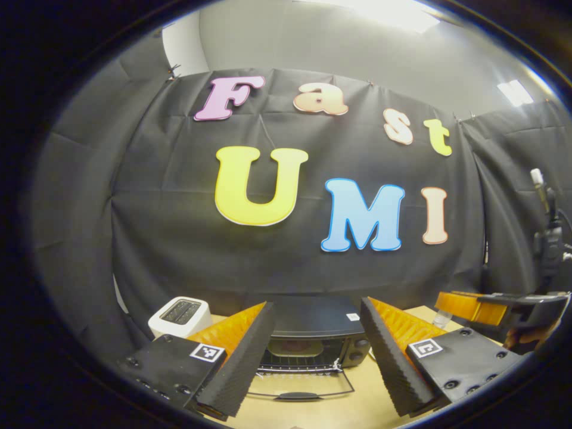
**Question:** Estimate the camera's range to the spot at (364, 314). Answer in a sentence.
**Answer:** The distance from the camera to the spot at (364, 314) is 12.2 cm.

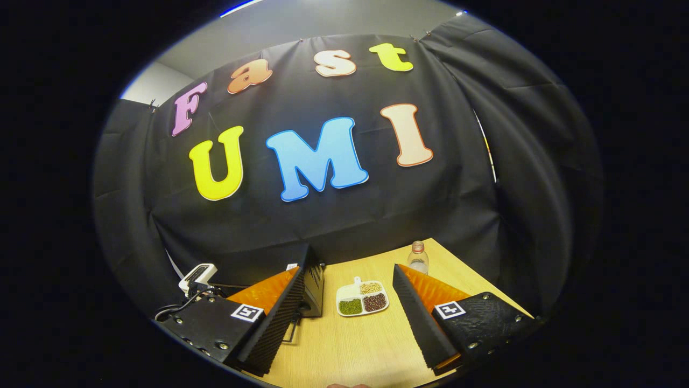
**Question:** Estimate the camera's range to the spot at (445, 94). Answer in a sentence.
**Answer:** The distance from the camera to the spot at (445, 94) is 54.4 cm.

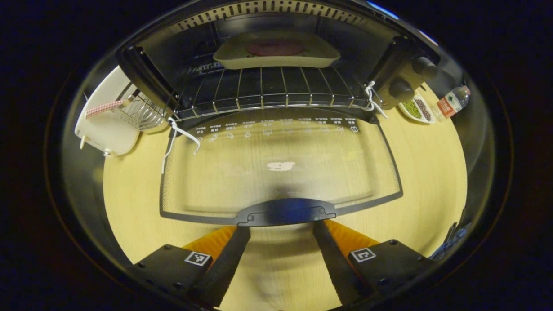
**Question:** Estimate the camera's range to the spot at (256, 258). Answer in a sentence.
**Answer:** The distance from the camera to the spot at (256, 258) is 13.1 cm.

